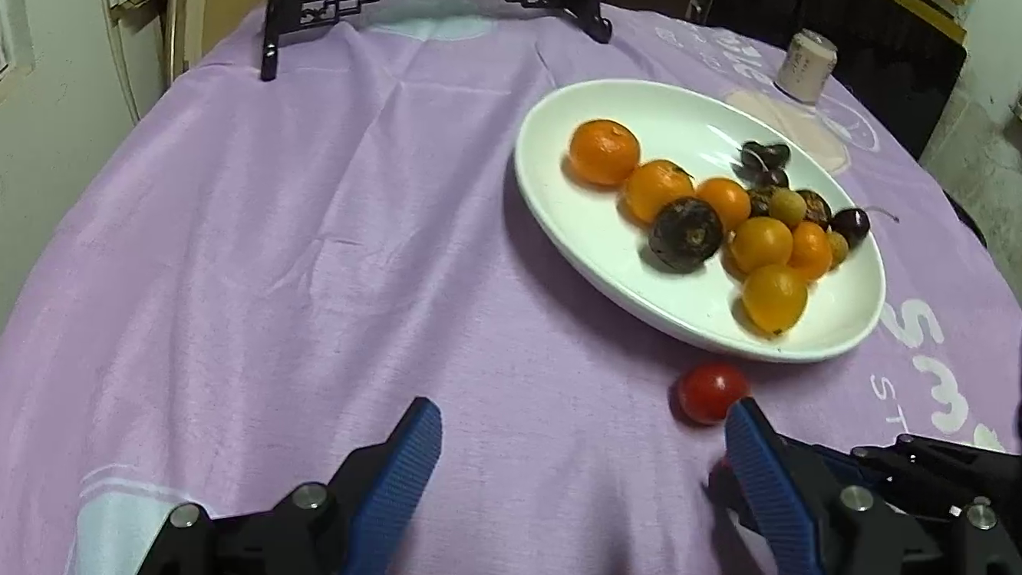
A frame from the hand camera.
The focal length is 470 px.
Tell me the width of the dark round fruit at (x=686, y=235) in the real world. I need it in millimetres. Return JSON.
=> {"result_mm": 40}
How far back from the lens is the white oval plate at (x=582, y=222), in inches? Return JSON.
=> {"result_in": 10.5}
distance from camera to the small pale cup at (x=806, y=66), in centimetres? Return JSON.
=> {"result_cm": 50.7}
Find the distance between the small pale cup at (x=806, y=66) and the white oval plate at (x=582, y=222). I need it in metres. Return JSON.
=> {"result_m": 0.444}
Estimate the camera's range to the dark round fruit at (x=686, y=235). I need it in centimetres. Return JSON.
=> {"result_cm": 24.2}
